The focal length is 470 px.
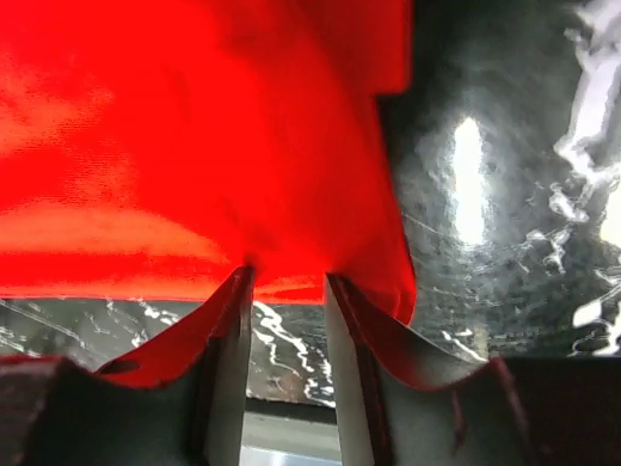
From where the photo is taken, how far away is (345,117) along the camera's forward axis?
96 mm

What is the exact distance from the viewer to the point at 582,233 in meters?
0.113

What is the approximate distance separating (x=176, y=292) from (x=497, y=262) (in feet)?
0.350

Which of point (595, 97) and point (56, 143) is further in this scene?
point (56, 143)

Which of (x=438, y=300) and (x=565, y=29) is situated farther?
(x=438, y=300)

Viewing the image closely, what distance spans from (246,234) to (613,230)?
93 millimetres

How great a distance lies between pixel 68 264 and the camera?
164mm

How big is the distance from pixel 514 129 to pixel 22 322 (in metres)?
0.282

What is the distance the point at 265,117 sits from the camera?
9.9cm

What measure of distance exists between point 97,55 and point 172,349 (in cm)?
6.0

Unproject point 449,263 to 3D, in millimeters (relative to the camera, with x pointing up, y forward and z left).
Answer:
(-9, 134, -39)

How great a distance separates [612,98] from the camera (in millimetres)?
82

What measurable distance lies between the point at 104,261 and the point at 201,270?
0.036 m

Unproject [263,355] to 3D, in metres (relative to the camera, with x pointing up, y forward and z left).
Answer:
(-0.060, 0.232, 0.023)

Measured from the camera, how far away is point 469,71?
82 mm

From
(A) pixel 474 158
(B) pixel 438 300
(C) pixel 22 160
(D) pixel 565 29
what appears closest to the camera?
(D) pixel 565 29

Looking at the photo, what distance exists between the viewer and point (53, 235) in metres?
0.150

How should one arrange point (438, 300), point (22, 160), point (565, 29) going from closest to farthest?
point (565, 29) < point (22, 160) < point (438, 300)

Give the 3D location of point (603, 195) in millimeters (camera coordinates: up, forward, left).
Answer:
(8, 102, -63)

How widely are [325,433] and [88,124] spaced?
11.72 inches

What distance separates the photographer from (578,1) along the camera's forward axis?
7.0cm

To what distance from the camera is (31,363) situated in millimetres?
34
